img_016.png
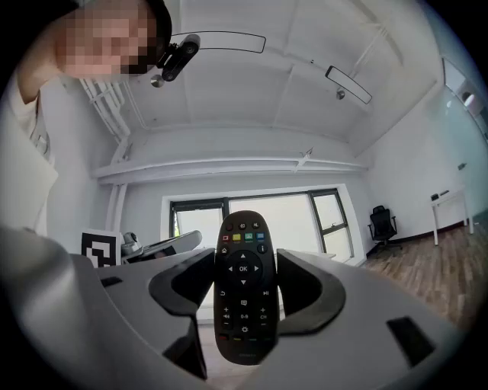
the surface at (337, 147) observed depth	2.3 m
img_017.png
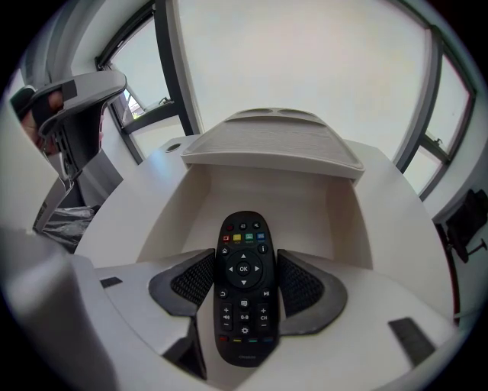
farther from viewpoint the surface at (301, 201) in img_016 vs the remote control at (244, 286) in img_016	the surface at (301, 201) in img_016
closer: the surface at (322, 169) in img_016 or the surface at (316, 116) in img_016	the surface at (322, 169) in img_016
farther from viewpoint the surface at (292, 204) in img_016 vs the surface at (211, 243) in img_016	the surface at (292, 204) in img_016
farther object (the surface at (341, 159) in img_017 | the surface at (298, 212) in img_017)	the surface at (298, 212) in img_017
